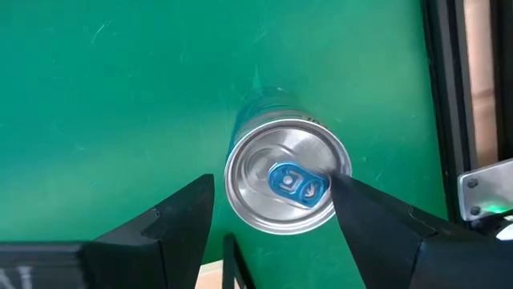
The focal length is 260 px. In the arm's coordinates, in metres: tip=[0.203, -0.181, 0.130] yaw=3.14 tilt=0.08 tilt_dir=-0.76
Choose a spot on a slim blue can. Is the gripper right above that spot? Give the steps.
Slim blue can: pixel (286, 186)
Spot straight below the gripper: (281, 188)
Gap right in the image ≈ 0.002 m
Gap up in the image ≈ 0.001 m
Image right, in the arm's axes = (cos(yaw), sin(yaw)) = (cos(3.14), sin(3.14)) = (-1.000, 0.002)
Image up, in the arm's axes = (-sin(yaw), cos(yaw)) = (-0.002, -1.000)
Move = gap right * image right + gap up * image up = 0.002 * (-1.000, 0.002) + 0.001 * (-0.002, -1.000) = (-0.002, -0.001) m
Target = tip + move = (0.203, -0.181) + (-0.002, -0.001) = (0.201, -0.182) m
Length of the move = sqrt((-0.002)^2 + (-0.001)^2) = 0.002 m
Lined up (within 0.02 m)? 0.002 < 0.02, so yes
